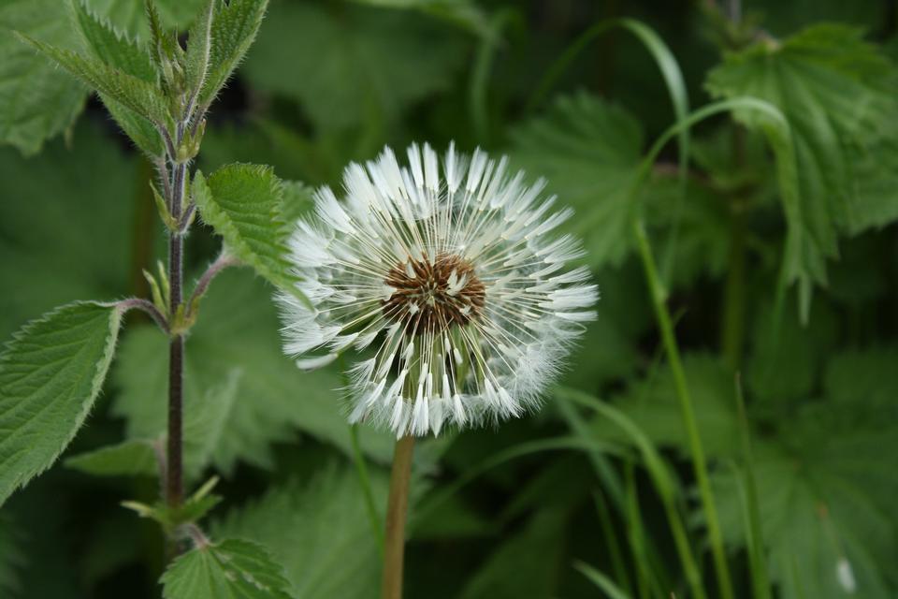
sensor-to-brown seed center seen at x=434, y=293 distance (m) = 0.201
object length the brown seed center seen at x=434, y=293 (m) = 0.014
